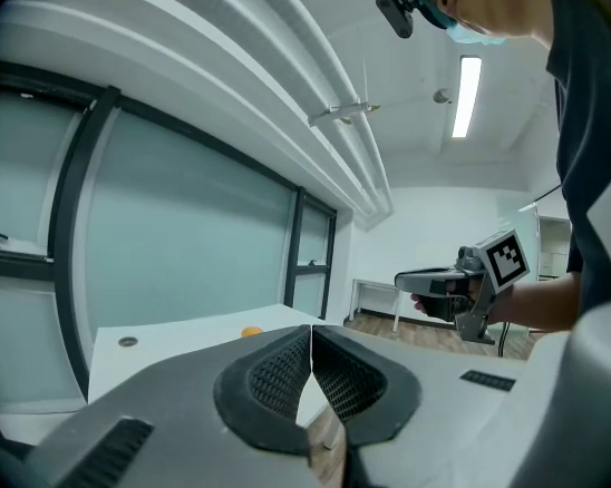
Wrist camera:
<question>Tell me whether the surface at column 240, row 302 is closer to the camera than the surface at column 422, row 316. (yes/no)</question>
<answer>yes</answer>
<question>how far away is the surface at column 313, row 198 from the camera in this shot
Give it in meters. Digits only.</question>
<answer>2.06</answer>
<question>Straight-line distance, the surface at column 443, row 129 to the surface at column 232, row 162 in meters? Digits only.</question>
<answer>3.40</answer>
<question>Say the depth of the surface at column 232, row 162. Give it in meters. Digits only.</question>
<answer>1.18</answer>
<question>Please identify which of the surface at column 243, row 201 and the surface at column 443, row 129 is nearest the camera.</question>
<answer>surface at column 243, row 201</answer>
